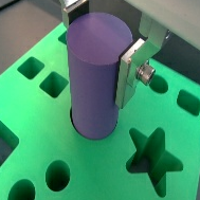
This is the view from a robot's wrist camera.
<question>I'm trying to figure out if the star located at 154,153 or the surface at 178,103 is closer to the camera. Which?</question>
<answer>the star located at 154,153</answer>
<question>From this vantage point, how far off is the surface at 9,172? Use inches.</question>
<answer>about 5.5 inches</answer>
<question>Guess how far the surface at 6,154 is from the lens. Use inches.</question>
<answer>about 7.7 inches</answer>
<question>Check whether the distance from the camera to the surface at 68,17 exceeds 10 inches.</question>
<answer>no</answer>
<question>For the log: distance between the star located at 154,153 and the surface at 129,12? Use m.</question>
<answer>about 0.199 meters</answer>
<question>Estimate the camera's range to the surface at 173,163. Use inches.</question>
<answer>about 6.7 inches</answer>
